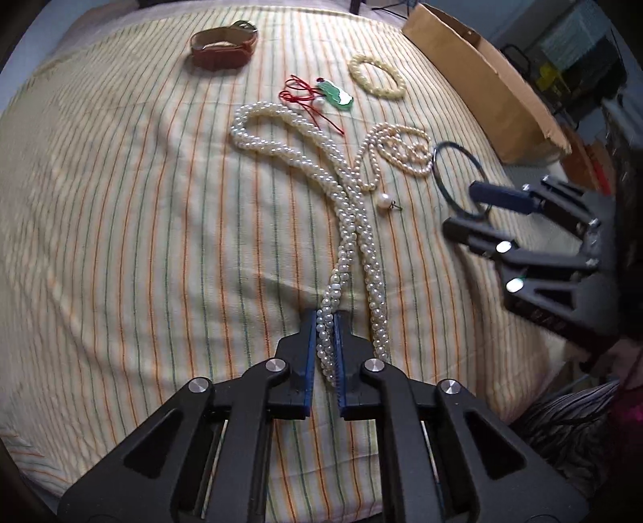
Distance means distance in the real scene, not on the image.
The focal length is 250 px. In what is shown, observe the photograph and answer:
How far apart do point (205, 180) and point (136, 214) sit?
0.04 meters

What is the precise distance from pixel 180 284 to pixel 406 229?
0.414 ft

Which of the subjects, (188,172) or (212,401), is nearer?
(212,401)

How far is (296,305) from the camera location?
0.376ft

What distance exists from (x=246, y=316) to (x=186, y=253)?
4.2 cm

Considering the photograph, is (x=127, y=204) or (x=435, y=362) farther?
(x=435, y=362)

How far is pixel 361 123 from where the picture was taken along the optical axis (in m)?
0.15

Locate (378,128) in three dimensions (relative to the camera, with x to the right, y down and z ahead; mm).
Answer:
(40, -89, 157)

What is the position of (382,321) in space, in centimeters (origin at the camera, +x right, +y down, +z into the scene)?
(3.1, 3.5, 12.3)

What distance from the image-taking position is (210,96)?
0.423 ft

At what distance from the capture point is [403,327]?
5.00 inches

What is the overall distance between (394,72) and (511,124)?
5.04 inches

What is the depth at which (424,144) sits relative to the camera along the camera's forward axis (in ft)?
0.55

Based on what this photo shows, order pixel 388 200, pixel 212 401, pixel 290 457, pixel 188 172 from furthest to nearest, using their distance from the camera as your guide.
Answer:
1. pixel 388 200
2. pixel 188 172
3. pixel 290 457
4. pixel 212 401

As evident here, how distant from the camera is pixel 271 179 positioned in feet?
0.41

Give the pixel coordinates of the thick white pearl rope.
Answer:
[342,201]

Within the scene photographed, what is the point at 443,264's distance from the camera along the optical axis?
5.63 inches

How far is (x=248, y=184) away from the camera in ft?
0.40
